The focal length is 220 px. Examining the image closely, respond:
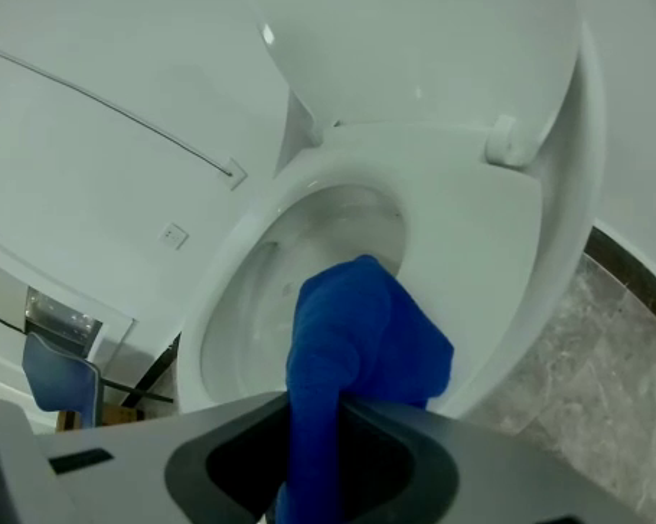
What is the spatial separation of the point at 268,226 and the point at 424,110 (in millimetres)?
246

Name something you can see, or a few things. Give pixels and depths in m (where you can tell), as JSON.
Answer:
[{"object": "seat", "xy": [505, 261], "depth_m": 0.110}, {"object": "blue cloth", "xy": [355, 349]}]

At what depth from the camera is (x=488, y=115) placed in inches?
5.74

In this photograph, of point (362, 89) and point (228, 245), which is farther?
point (228, 245)

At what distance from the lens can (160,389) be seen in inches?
38.85

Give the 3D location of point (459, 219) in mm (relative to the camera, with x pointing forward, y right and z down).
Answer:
(140, 91, -31)

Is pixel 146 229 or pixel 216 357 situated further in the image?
pixel 146 229

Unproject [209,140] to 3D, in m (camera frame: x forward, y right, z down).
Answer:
(0.663, -0.407, -0.440)

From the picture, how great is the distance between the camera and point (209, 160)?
2.284ft

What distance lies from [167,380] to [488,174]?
5.147 feet

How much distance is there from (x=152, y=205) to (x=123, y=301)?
1.695 feet

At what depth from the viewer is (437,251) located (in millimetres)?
141

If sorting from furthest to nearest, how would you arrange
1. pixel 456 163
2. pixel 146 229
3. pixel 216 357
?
pixel 146 229 → pixel 216 357 → pixel 456 163

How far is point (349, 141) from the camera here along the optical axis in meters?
0.27

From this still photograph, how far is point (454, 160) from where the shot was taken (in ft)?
0.52

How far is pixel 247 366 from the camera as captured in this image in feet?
0.99

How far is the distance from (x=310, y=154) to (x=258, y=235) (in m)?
0.15

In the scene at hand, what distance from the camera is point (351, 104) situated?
0.863 ft
